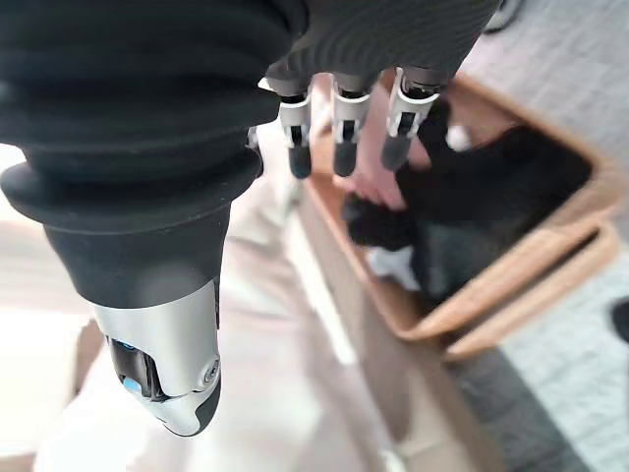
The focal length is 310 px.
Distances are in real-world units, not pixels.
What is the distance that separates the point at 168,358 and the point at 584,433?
1.957ft

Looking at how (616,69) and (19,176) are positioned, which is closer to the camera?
(19,176)

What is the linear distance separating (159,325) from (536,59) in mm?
762

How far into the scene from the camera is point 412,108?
144 mm

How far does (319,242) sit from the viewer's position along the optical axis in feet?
1.754

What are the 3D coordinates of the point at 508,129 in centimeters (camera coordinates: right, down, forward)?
(26.4, -15.6, 39.6)

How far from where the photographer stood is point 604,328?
0.428 metres

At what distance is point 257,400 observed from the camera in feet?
1.201

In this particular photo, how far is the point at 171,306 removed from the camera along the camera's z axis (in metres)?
0.068

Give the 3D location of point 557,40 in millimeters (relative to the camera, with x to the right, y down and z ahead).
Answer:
(449, -370, 536)

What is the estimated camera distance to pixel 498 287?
1.310 feet

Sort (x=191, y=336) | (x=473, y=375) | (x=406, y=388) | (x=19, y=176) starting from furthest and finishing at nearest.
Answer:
(x=473, y=375), (x=406, y=388), (x=191, y=336), (x=19, y=176)

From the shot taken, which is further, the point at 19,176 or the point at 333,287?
the point at 333,287

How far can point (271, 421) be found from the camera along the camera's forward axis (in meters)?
0.353

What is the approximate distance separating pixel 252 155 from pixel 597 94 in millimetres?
671

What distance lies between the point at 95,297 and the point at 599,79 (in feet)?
2.370

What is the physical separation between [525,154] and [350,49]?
39.9 centimetres

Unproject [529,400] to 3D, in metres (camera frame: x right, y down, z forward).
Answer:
(0.351, 0.229, 0.478)

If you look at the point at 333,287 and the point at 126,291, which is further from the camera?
the point at 333,287

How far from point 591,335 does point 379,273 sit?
0.305m

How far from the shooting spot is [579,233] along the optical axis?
360mm

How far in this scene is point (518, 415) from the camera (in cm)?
48.5

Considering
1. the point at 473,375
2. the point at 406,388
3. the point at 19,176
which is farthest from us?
the point at 473,375
